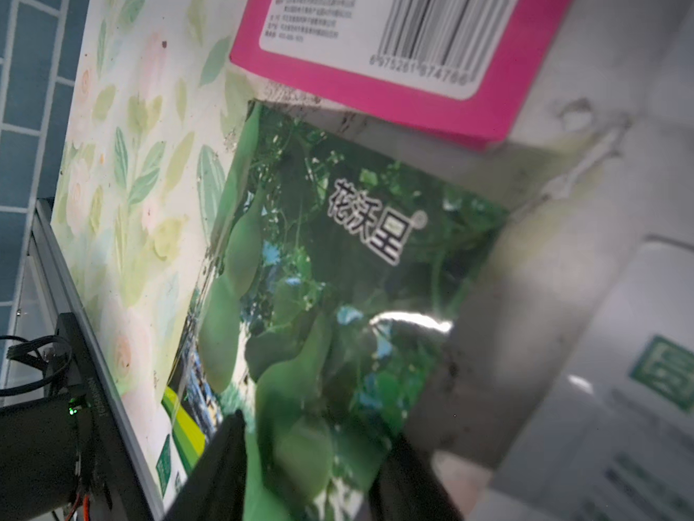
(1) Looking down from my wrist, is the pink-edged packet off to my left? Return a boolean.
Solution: False
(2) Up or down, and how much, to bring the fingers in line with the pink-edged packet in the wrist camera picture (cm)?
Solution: Up 7.1 cm.
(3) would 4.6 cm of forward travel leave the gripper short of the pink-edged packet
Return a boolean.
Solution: False
